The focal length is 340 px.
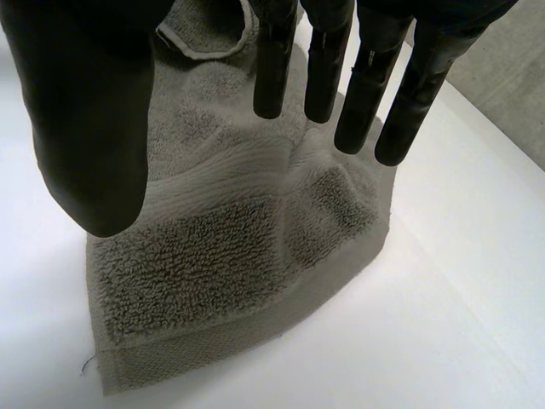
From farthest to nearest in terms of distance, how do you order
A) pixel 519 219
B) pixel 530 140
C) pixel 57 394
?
1. pixel 530 140
2. pixel 519 219
3. pixel 57 394

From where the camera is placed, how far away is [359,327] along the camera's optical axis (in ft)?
0.688

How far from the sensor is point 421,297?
0.803ft

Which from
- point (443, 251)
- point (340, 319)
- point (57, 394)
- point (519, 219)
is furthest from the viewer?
point (519, 219)

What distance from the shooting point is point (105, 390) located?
0.153 m

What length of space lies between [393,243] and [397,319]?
0.220 ft

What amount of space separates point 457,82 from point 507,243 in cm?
51.0

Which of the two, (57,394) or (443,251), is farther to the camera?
(443,251)

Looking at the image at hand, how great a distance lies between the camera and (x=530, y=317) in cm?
29.0

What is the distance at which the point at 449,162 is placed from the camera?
0.450 meters

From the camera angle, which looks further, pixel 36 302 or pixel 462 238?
pixel 462 238

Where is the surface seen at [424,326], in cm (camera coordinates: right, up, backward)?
(10.7, -8.6, -22.9)

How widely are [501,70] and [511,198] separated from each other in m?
0.361

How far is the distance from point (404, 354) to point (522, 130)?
657 mm

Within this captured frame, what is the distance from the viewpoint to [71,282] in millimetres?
174

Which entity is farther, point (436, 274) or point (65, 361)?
point (436, 274)

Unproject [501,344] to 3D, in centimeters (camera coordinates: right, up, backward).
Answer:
(17.5, -10.8, -25.0)

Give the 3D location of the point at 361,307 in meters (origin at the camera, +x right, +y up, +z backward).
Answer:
(0.060, -0.069, -0.219)

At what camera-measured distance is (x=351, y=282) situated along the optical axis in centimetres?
22.7

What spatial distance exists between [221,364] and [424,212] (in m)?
0.248

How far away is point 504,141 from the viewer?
63.9 centimetres

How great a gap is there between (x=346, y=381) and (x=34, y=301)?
6.61 inches

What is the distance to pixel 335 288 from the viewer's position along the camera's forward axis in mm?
220
